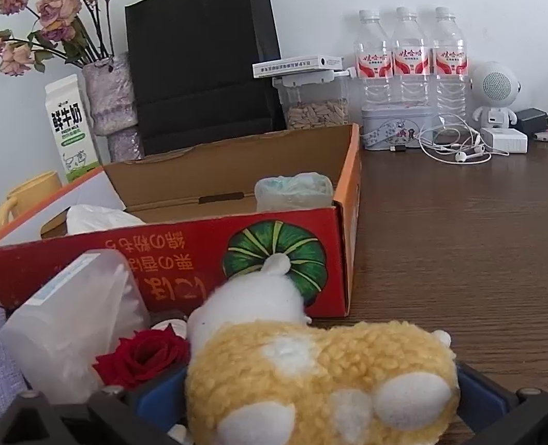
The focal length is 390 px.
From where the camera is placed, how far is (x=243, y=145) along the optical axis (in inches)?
16.64

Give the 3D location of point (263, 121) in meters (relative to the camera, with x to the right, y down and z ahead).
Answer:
(-0.020, -0.162, 0.607)

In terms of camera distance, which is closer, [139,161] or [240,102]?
[139,161]

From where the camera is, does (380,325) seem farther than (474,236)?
No

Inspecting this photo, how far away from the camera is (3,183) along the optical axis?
1003 mm

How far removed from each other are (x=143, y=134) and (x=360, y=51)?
41.0cm

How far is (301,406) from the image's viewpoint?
0.099 meters

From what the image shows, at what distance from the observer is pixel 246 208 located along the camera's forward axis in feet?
1.363

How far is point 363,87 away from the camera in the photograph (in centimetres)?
59.4

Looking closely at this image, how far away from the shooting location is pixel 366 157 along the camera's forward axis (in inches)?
20.49

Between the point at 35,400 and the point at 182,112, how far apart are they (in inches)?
24.61

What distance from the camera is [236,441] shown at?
0.308 ft

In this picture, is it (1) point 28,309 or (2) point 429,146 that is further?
(2) point 429,146

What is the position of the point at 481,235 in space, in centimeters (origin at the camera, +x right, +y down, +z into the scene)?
(16.6, 0.7, 27.9)

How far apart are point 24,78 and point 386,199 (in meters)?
0.989

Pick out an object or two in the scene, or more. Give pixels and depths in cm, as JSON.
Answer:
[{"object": "red box", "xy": [240, 249], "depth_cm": 20.9}, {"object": "desk", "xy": [529, 275], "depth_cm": 21.9}, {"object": "plastic tub", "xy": [74, 316], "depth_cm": 17.4}]

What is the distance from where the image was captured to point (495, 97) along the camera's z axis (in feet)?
1.736

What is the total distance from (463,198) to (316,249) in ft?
0.745
